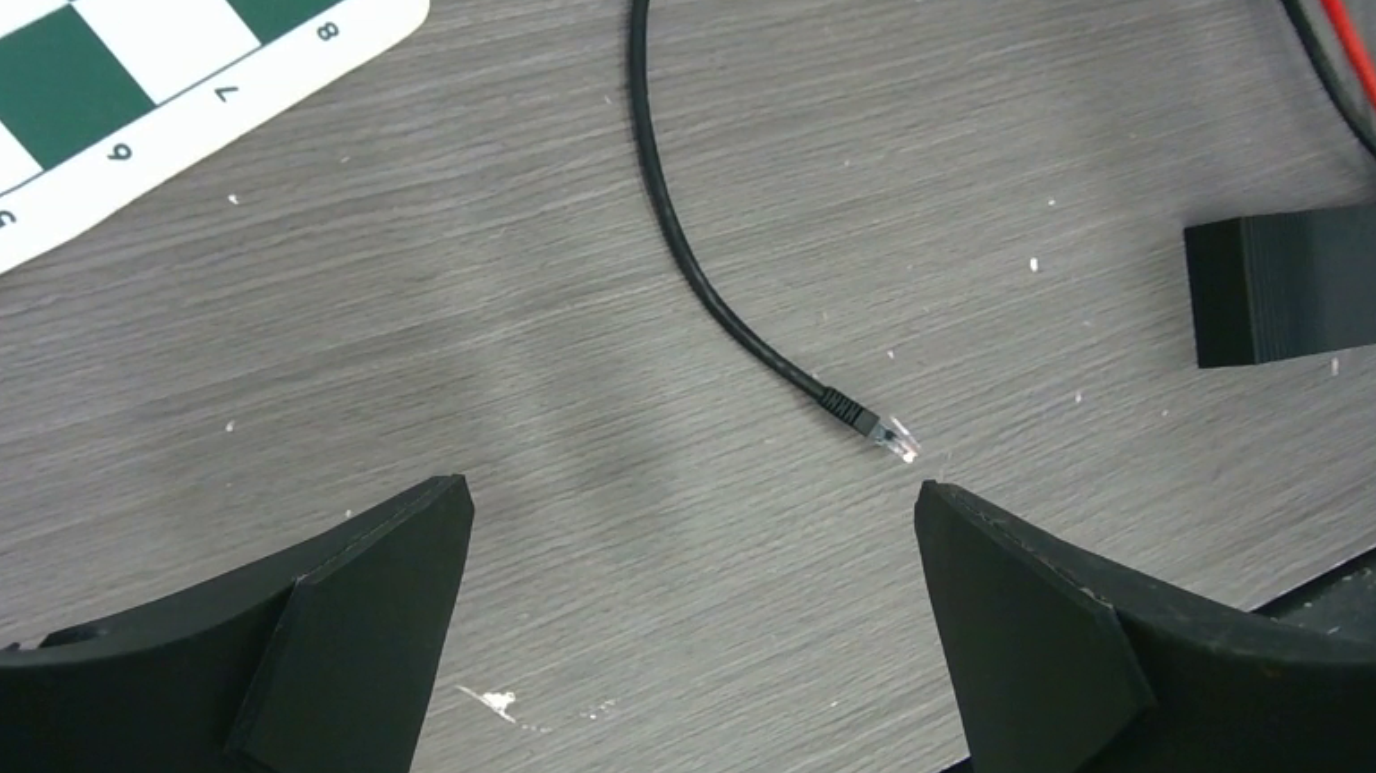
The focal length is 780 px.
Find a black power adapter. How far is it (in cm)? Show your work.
Position in the image: (1339, 278)
Endpoints: (1319, 209), (1333, 350)
Size in the image = √((1333 - 1319)² + (350 - 209)²) = 142 px
True size ≈ 6.4 cm
Depth = focal length · true size / size in the image = 780 · 6.4 / 142 = 35.2 cm
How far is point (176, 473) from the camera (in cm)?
24.1
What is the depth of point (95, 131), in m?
0.234
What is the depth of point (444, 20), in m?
0.264
